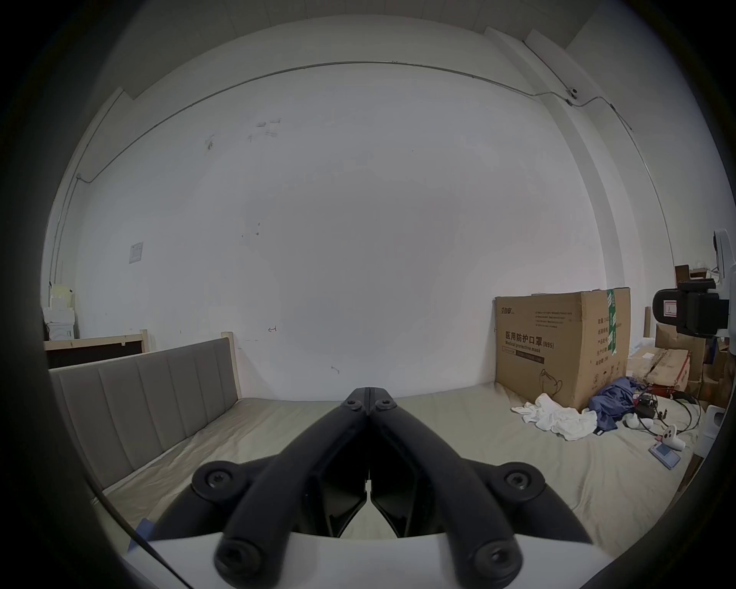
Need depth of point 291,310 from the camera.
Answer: Somewhere near 110.8 cm.
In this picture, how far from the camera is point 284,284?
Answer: Close to 111.4 cm.
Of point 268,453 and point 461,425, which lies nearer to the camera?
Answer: I'd say point 268,453.
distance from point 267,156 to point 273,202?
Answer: Estimated: 39.1 cm.
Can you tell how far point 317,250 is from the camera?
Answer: Somewhere near 112.7 cm.
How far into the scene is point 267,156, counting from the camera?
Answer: Approximately 115.5 cm.
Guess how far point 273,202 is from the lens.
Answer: Point 273,202 sits about 113.8 cm away.
